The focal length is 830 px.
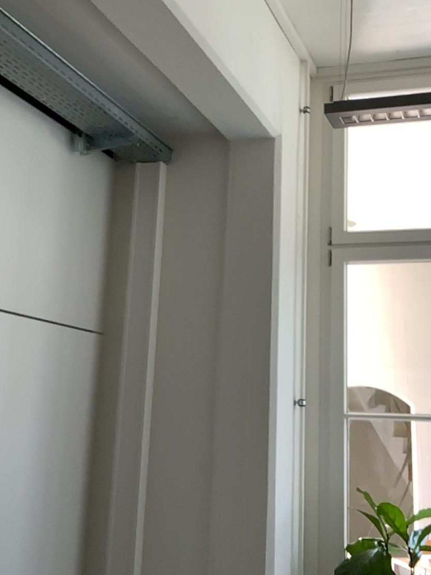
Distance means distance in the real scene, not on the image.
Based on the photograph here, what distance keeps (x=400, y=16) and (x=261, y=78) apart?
71 centimetres

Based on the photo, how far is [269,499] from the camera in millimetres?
3421

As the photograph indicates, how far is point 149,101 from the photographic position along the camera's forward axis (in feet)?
11.0

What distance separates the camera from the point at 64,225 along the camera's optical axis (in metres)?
3.52

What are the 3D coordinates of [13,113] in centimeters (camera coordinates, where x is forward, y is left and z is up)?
(314, 76, 66)

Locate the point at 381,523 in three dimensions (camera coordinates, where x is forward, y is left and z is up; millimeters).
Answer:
(3634, -712, -1004)

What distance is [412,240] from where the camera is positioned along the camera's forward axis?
3.92 meters

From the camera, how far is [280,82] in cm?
373

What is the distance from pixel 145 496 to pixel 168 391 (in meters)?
0.43

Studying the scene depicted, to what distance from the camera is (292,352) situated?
12.1 feet

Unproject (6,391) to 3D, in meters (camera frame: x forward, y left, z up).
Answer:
(3.10, 0.75, -0.37)

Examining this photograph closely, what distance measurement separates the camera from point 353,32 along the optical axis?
3.76 m

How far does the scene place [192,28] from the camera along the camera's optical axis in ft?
8.91

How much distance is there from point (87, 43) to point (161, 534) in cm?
199

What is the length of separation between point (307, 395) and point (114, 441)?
89cm

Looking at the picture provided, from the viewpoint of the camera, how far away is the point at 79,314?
12.0 feet

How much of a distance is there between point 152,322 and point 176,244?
0.36m
